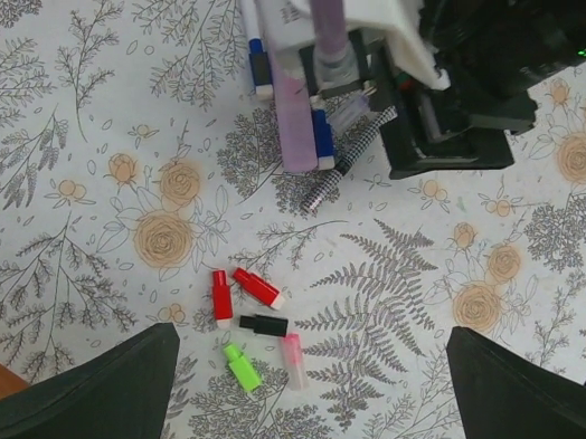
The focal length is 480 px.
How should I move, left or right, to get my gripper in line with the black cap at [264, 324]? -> Left, that's it.
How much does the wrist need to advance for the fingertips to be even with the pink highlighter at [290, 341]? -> 9.8 centimetres in the pointing direction.
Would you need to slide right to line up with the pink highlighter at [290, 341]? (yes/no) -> no
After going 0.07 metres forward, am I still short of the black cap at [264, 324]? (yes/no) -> yes
